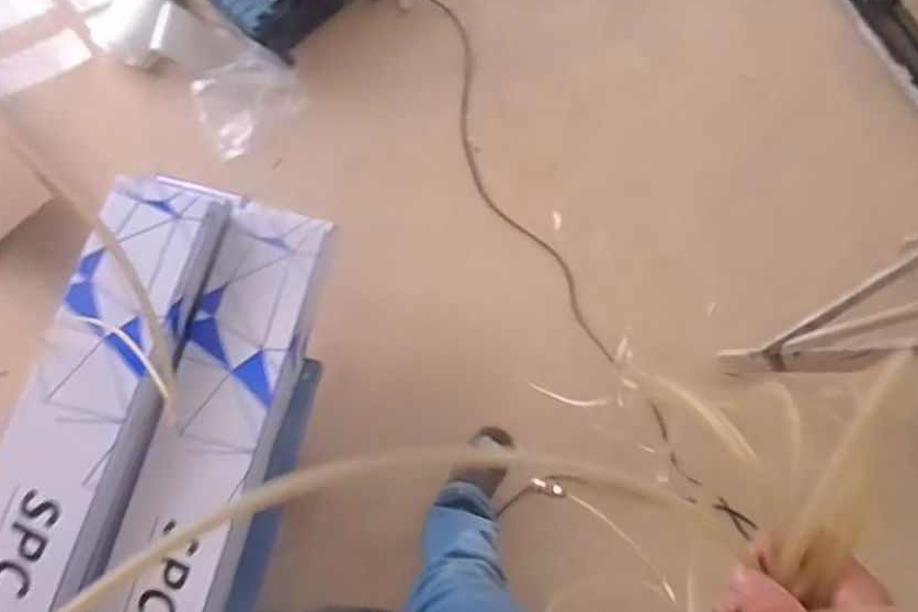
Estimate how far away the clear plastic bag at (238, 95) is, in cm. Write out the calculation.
Opposite edges: (208, 137), (292, 68)
True size ≈ 27.8 cm
Size in pixels = √((292 - 208)² + (137 - 68)²) = 109 px
Focal length ≈ 660 px
Depth = focal length × true size / size in pixels = 660 × 27.8 / 109 = 168.3 cm
